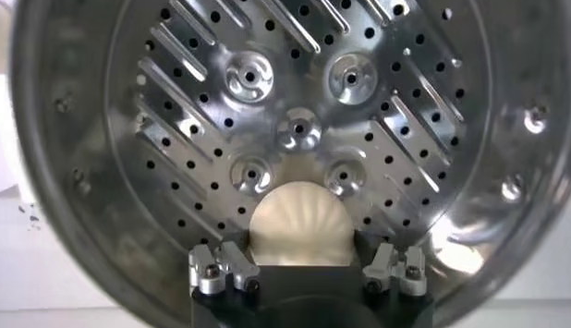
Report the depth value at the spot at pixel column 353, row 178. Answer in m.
around 0.242 m
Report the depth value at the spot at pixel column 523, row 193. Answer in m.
around 0.187 m
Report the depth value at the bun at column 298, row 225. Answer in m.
around 0.231 m
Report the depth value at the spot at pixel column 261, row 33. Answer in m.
around 0.211 m
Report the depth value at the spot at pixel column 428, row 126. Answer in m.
around 0.227 m
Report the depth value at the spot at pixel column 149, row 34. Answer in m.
around 0.210 m
